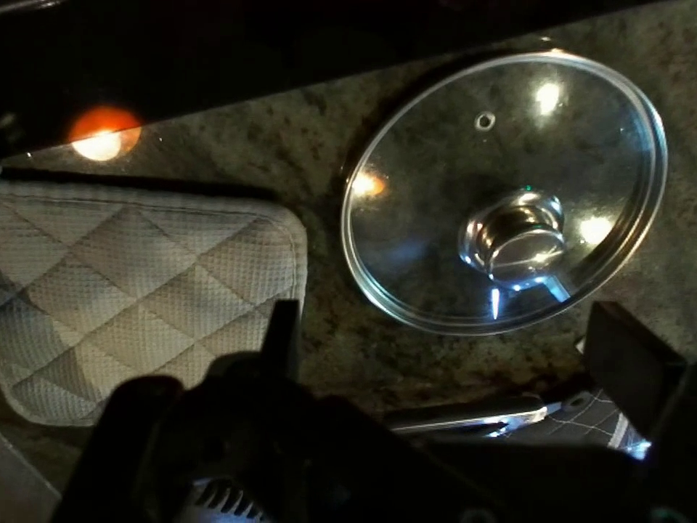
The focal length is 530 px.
the quilted pot holder @ (136,290) observed depth	13.4 in
the spot at (393,388) range from camera	16.8 in
the spot at (446,256) camera distance	13.8 in
3D distance between the quilted pot holder @ (136,290) and the spot at (8,471)	8.9 in
